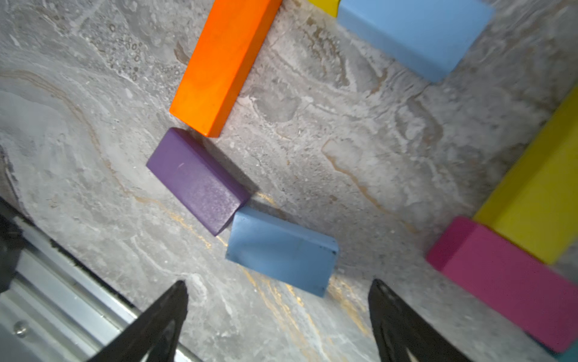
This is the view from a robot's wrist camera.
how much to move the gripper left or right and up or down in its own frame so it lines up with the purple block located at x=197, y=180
The gripper should go 5.0cm to the left and 3.3cm up.

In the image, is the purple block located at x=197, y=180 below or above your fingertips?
In the image, the purple block located at x=197, y=180 is above the fingertips.

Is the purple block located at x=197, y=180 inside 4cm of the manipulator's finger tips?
No.

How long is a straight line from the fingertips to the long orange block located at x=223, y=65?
The gap is 11.4cm.

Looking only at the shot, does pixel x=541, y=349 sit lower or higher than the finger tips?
In the shot, pixel x=541, y=349 appears lower than the finger tips.

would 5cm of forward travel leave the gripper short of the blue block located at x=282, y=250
No.

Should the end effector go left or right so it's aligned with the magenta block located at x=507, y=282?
Hmm, right.

